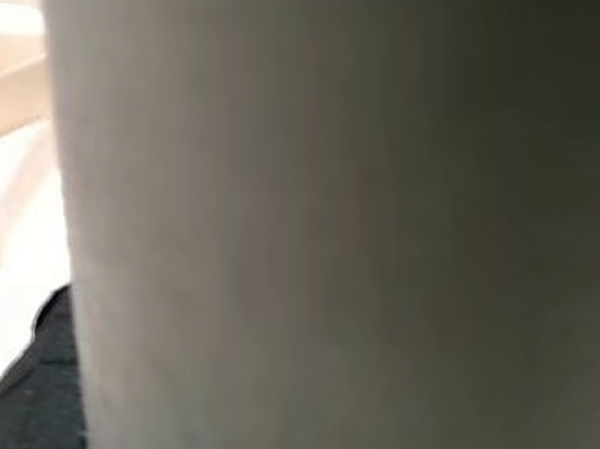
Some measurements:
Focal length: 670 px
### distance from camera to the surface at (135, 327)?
Somewhere near 5.6 cm.

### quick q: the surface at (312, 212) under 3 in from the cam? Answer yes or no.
Yes

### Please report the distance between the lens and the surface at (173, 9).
Its depth is about 4.2 cm.

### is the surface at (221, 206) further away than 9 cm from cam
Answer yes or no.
No

